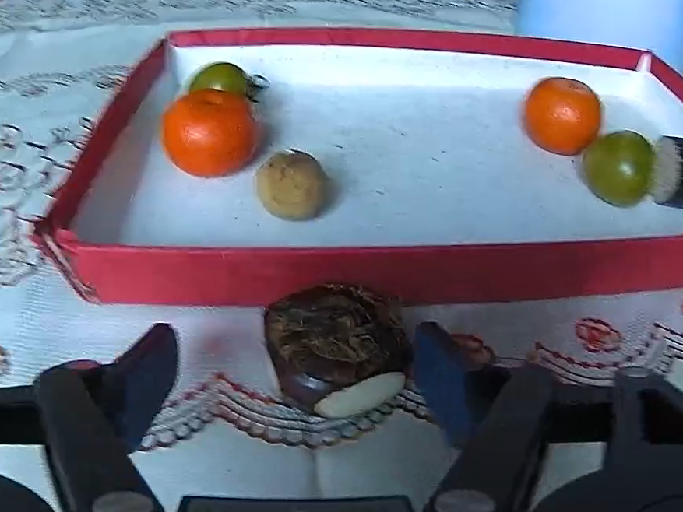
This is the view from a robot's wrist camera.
If the tan round fruit at <290, 185> were exchanged with the green tomato at <619, 160>, would the tan round fruit at <290, 185> have to travel leftward in the camera's view?
1. yes 2. no
2

If the tan round fruit at <290, 185> and the green tomato at <619, 160> swapped places, which one would move rightward in the picture, the green tomato at <619, 160> or the tan round fruit at <290, 185>?
1. the green tomato 2. the tan round fruit
2

